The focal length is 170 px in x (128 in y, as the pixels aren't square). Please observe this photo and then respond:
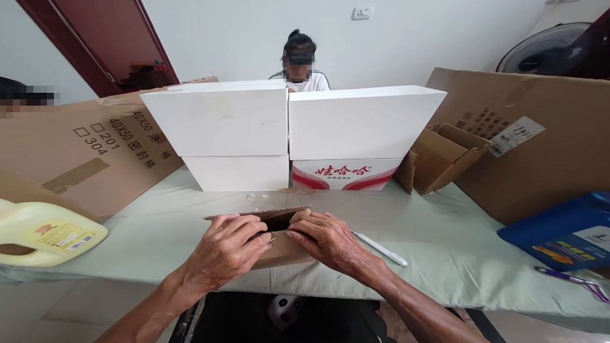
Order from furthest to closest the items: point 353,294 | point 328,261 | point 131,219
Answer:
point 131,219 > point 353,294 > point 328,261

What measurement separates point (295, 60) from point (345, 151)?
0.919 meters

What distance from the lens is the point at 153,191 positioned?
0.591m

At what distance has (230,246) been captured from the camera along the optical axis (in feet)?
0.637

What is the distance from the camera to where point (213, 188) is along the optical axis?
61.8 centimetres

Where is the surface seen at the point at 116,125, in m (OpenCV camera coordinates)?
(-0.623, -0.201, 0.472)

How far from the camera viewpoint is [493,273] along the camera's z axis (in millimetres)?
466

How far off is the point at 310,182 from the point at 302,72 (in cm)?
93.7

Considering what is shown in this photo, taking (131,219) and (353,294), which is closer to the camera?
(353,294)

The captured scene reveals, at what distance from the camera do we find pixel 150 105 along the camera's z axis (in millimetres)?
364

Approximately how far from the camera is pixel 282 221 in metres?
0.372

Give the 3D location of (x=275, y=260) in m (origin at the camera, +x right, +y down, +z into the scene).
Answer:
(-0.055, 0.218, 0.298)

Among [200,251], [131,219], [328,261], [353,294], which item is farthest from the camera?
[131,219]

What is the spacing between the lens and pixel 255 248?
0.713 ft

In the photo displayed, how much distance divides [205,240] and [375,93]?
52.0cm

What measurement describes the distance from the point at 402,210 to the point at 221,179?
64.1 centimetres

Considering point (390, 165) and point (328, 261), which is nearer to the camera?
point (328, 261)

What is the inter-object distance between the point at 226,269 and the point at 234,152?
40.9 cm

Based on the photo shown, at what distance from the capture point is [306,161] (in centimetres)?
56.9

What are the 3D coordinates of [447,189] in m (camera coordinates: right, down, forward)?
(0.506, 0.092, 0.719)

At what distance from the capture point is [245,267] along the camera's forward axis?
216mm

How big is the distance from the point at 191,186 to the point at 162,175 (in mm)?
187

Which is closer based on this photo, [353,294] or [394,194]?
[353,294]
